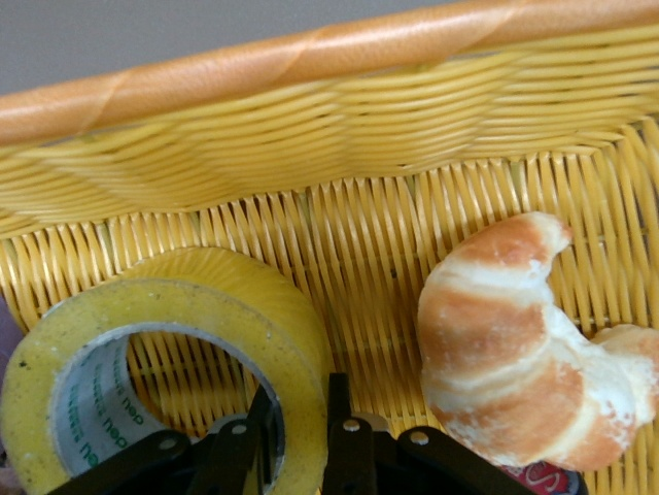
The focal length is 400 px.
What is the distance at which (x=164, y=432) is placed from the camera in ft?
0.366

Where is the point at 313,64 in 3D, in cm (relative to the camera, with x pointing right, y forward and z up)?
(-0.4, 9.1, 4.2)

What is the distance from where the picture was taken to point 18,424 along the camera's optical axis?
12.6 centimetres

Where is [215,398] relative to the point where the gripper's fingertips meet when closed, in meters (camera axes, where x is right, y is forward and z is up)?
(-0.044, 0.025, -0.011)

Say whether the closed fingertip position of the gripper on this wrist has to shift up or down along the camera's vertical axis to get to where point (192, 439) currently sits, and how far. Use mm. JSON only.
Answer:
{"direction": "down", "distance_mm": 33}

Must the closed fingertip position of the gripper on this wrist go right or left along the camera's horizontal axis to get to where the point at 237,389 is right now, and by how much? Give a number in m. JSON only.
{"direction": "left", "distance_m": 0.034}

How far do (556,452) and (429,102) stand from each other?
122mm

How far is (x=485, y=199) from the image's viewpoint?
15.9 cm

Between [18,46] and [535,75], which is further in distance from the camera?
[18,46]

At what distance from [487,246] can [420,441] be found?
0.068 meters

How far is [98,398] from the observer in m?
0.152

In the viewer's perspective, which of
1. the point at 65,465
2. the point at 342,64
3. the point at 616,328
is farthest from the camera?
the point at 616,328

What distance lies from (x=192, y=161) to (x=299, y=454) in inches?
3.99

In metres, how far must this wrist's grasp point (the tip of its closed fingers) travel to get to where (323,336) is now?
0.025

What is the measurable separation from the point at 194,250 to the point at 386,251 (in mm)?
79

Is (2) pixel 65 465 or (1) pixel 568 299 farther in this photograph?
(1) pixel 568 299

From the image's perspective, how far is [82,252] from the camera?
0.565 feet

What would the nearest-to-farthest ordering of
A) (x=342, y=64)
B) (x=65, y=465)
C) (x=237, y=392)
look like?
(x=342, y=64)
(x=65, y=465)
(x=237, y=392)

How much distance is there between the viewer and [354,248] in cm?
16.7

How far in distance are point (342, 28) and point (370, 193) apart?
0.080m

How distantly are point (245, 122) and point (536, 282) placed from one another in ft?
0.347

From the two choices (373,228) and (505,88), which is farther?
(373,228)

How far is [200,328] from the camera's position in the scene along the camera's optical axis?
0.388 ft

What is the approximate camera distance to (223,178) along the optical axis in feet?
0.467

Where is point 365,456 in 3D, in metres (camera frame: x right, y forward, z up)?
(0.008, 0.099, -0.052)

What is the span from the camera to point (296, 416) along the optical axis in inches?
5.00

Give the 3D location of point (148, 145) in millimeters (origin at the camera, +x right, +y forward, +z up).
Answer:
(-52, 112, 29)
